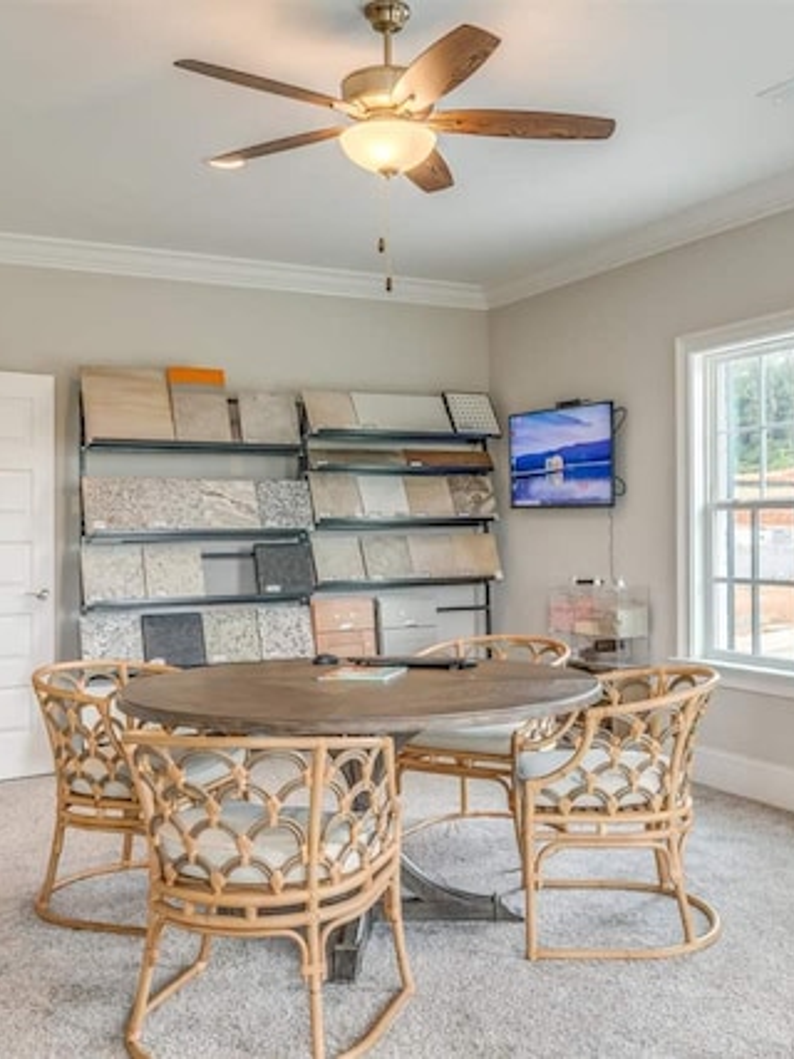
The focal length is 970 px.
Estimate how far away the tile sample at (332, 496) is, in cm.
565.2
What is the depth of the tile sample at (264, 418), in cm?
548.8
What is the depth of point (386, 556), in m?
5.766
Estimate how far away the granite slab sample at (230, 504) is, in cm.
534.4
